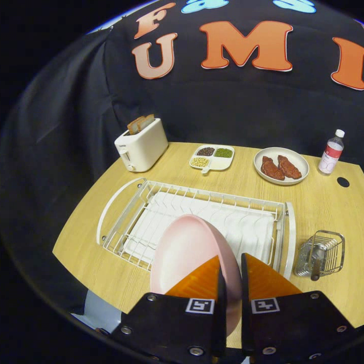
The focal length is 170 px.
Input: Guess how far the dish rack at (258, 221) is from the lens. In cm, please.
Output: 35 cm
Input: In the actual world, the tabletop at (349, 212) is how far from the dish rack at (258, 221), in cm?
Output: 29 cm
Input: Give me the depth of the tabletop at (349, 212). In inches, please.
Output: 11 in
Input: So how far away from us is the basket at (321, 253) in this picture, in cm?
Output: 22 cm
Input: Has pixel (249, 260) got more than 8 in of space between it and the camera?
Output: no
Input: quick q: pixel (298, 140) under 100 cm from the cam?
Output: yes
